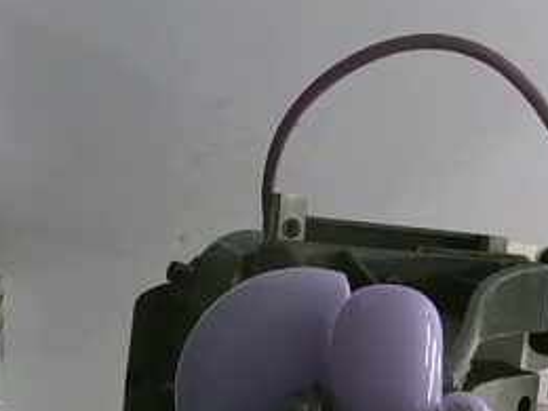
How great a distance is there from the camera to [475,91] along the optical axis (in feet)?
2.46

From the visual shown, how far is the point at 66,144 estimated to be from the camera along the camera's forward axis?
2.492 ft

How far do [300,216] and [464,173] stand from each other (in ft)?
1.84

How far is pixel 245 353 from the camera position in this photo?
0.15 m

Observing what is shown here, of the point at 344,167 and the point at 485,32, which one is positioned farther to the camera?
the point at 344,167

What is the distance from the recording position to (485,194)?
79.0cm

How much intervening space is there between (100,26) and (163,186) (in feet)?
0.49

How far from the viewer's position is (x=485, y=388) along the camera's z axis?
242 millimetres

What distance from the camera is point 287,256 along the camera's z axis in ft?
0.75

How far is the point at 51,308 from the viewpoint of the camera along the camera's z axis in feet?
2.73

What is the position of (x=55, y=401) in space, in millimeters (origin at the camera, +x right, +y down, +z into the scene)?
(-225, 205, 879)

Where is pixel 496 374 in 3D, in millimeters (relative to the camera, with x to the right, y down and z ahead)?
(71, 53, 253)

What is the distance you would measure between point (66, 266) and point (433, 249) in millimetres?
595

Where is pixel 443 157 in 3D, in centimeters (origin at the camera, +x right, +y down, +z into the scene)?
(16.0, -4.5, 77.4)

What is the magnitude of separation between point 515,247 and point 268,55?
1.549ft

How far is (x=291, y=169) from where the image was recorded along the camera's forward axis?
0.78 meters

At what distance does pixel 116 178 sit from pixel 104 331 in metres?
0.17

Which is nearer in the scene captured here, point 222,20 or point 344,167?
point 222,20

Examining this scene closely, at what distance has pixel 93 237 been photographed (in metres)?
0.80

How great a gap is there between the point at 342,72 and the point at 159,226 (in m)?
0.22
